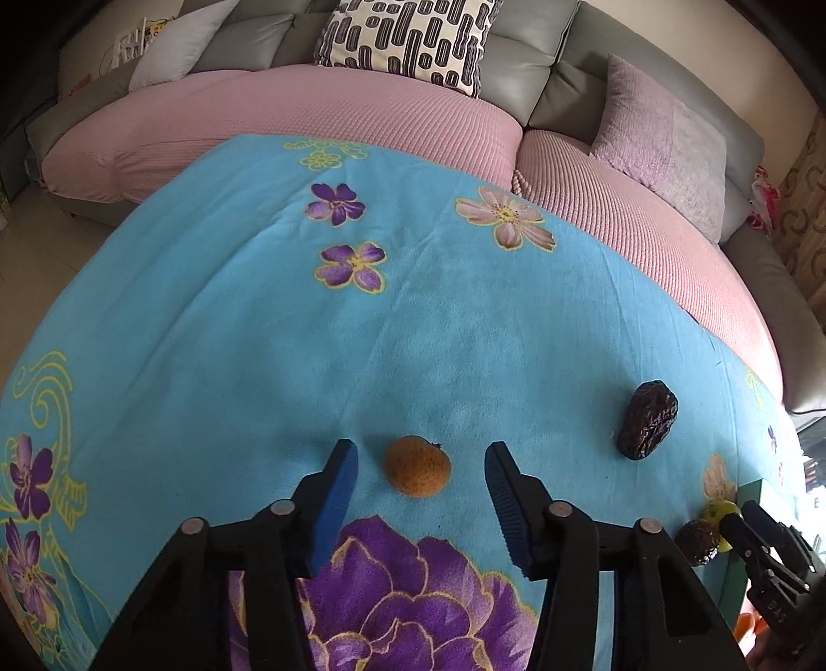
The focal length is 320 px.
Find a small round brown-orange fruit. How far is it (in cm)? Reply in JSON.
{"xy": [416, 466], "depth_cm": 11.4}
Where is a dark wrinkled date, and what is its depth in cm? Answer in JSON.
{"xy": [647, 425], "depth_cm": 15.0}
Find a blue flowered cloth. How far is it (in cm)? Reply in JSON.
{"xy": [413, 335], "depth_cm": 16.0}
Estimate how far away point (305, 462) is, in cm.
11.9
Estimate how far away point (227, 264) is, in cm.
15.1
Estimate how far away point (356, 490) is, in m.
0.120
